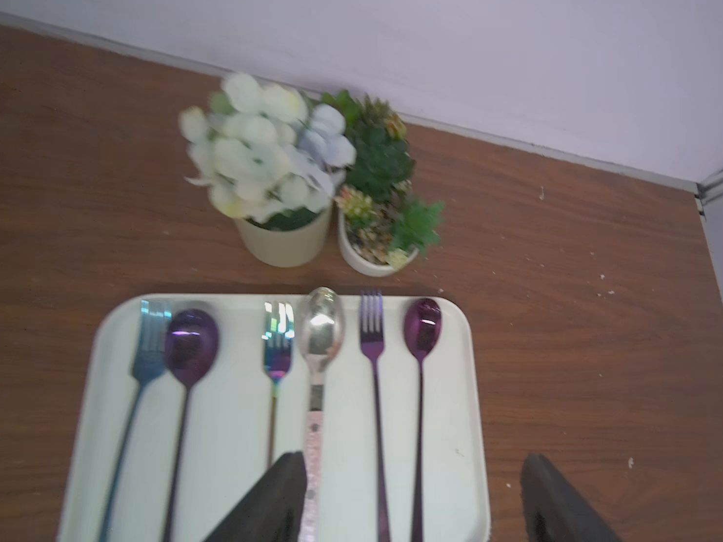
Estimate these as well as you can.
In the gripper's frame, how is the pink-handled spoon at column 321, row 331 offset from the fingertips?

75 mm left, then 84 mm down, then 165 mm forward.

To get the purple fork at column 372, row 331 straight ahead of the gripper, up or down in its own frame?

Down.

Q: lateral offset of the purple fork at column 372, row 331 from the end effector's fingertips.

35 mm left.

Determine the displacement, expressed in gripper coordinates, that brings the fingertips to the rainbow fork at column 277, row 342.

114 mm left, then 94 mm down, then 164 mm forward.

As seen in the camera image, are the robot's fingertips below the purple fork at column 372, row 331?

Yes.

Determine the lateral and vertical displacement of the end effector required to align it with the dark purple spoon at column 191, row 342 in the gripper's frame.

168 mm left, then 74 mm down.

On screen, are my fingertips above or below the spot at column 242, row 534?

Above.

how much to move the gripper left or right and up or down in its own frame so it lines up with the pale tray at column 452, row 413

42 mm right, then 174 mm down.

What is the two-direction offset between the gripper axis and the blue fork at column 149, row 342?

202 mm left, then 75 mm down.

